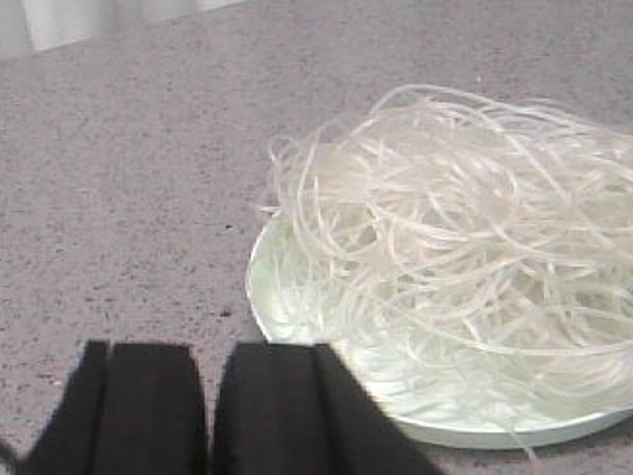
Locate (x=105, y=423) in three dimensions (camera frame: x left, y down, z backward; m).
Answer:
(0.022, 0.019, -0.096)

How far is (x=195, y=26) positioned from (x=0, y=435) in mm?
397

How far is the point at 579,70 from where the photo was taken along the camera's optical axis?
57.8cm

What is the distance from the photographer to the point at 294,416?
0.103 meters

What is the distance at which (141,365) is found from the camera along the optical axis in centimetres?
10.8

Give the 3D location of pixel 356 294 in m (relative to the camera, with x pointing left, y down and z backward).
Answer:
(-0.015, 0.022, -0.376)

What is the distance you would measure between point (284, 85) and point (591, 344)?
0.311 metres

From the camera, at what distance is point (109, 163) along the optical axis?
1.771ft

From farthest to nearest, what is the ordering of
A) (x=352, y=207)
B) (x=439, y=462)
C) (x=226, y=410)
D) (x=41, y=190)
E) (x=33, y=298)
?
(x=41, y=190), (x=33, y=298), (x=352, y=207), (x=439, y=462), (x=226, y=410)

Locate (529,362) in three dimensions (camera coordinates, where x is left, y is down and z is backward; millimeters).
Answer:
(-74, 43, -345)

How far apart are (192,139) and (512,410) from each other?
0.276 metres

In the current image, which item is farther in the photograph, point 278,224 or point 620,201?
point 278,224

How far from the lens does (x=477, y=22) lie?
646 millimetres

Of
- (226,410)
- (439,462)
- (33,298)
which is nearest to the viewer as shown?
(226,410)

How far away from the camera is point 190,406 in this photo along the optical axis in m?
0.102

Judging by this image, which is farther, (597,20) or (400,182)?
(597,20)

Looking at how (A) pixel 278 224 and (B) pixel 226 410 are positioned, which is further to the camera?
(A) pixel 278 224

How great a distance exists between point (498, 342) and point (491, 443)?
1.36 inches

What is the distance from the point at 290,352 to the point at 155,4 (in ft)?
2.101

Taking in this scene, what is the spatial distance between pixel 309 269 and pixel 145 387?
29.2 cm

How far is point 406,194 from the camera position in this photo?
14.39 inches

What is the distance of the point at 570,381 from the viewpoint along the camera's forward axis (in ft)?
1.133

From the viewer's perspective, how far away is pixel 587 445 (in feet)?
1.158
